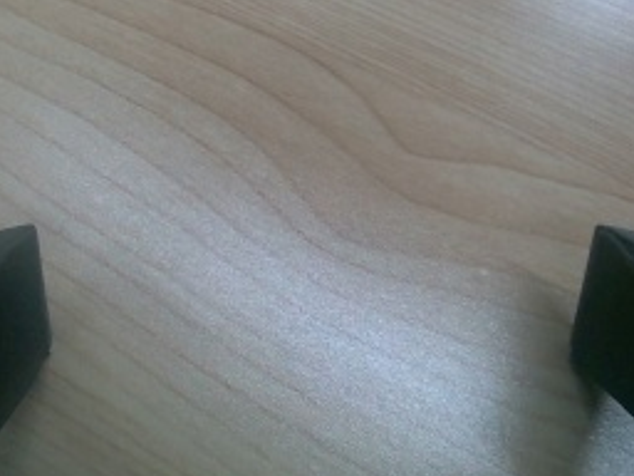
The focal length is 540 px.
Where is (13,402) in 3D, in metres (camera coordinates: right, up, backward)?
(-0.043, -0.023, -0.073)

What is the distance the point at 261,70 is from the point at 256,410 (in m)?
0.074

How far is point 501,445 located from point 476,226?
4.0 cm

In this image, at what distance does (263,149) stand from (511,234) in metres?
0.053

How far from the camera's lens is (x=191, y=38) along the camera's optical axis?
0.407 ft

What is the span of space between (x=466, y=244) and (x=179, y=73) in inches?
2.86

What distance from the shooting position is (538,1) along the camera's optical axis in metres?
0.137

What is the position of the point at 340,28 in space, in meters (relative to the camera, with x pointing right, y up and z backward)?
(0.005, 0.051, -0.129)

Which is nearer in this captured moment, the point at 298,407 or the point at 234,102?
the point at 298,407

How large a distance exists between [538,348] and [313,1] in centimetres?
9.3

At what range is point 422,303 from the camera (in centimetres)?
10.3

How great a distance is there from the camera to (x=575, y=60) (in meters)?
0.130

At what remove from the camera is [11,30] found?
0.396 feet

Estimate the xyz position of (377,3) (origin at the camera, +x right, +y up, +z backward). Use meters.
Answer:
(0.015, 0.058, -0.133)

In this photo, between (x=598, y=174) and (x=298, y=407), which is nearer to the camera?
(x=298, y=407)

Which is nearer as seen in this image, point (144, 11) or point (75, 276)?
point (75, 276)

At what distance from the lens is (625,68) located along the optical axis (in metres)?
0.130

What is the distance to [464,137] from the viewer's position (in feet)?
0.389

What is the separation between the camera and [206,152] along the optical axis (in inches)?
4.40

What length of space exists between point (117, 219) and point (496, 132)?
82 millimetres

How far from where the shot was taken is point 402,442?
93 mm
